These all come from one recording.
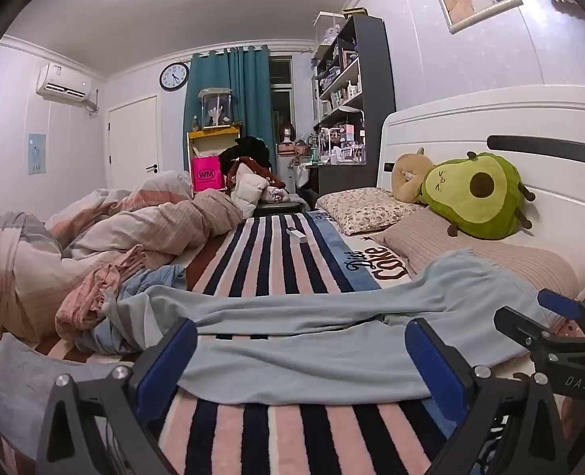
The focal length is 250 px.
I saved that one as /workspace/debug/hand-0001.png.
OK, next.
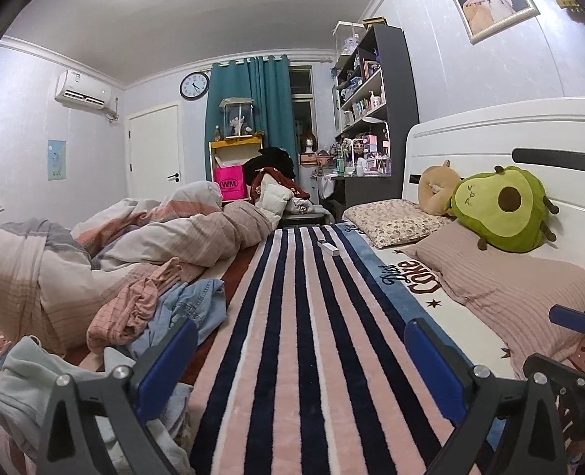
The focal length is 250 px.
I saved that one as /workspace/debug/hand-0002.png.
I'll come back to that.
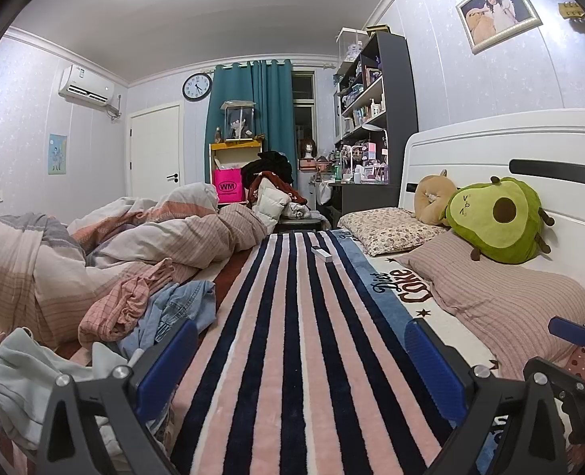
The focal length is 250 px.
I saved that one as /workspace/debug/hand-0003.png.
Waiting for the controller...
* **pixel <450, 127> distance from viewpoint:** 970 millimetres
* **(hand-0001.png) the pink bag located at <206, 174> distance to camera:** 2666 millimetres
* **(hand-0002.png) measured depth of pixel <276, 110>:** 2757 millimetres
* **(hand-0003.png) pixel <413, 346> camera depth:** 95 millimetres
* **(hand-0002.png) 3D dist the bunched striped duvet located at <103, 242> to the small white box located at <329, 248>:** 820 millimetres
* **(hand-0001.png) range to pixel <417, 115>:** 1066 millimetres
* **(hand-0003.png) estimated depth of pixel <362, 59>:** 1694 millimetres
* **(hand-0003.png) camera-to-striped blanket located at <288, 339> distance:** 475 millimetres
